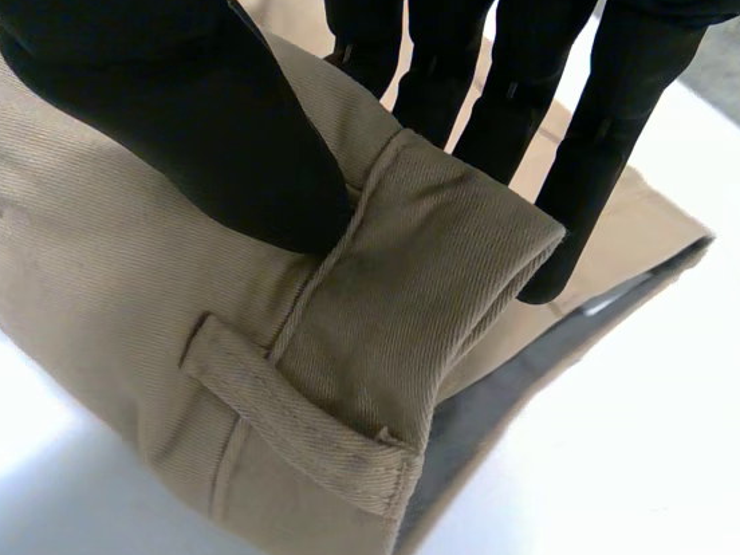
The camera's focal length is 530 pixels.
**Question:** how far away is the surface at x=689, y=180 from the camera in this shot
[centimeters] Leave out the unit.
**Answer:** 40.7

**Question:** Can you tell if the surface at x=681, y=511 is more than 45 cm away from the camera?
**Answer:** nope

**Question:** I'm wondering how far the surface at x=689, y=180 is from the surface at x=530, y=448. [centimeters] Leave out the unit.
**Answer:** 32.5

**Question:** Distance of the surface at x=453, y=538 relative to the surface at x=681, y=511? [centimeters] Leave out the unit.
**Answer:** 10.0

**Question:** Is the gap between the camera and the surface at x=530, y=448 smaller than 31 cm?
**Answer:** yep

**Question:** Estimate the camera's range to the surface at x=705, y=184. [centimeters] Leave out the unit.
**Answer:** 41.7

